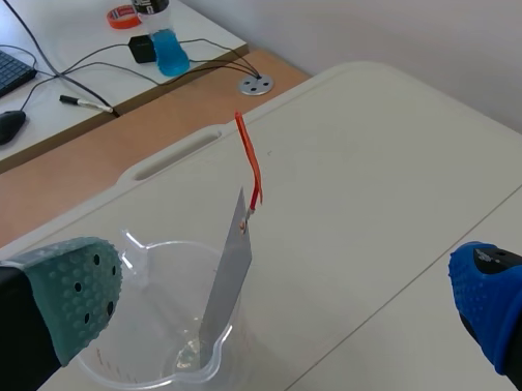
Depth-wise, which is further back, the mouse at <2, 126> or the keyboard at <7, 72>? The keyboard
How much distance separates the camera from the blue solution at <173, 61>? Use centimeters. 88.9 cm
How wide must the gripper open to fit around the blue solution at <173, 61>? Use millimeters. 59 mm
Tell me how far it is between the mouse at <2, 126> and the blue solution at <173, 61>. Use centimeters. 36.1 cm
